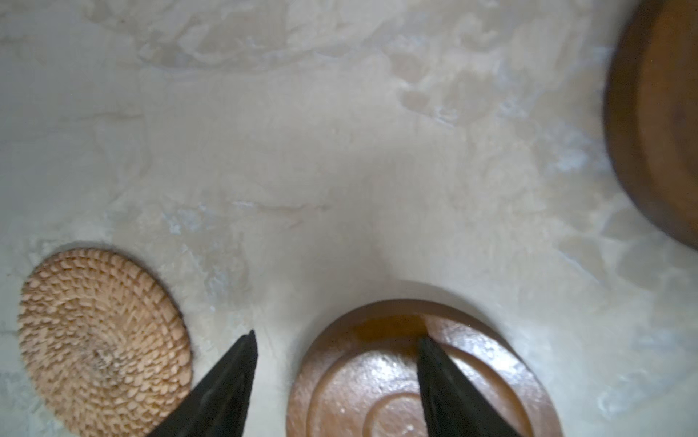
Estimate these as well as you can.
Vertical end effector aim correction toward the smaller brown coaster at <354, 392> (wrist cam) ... Down
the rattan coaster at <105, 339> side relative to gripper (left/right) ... Left
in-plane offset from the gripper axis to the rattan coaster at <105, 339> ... Left by 5 in and down by 1 in
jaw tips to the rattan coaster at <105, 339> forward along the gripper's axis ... 1 in
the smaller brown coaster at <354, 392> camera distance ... 4 in
